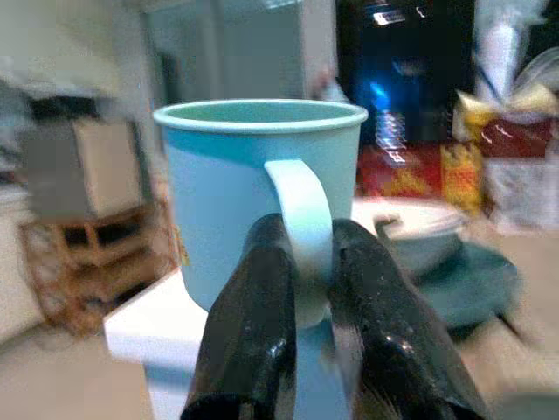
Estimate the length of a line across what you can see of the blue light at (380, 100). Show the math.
True size ~ 5.7 cm
Endpoints: (379, 84), (381, 109)
Size in pixels = sqrt((381 - 379)**2 + (109 - 84)**2) = 25 px
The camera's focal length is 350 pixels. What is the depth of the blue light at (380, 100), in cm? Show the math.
Depth = focal length * true size / size in pixels = 350 * 5.7 / 25 = 79.8 cm
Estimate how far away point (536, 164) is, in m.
0.497
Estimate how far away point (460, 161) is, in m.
0.544
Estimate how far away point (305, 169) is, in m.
0.100
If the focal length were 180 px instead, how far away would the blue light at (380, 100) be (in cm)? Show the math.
Depth = focal length * true size / size in pixels = 180 * 5.7 / 25 = 41.0 cm
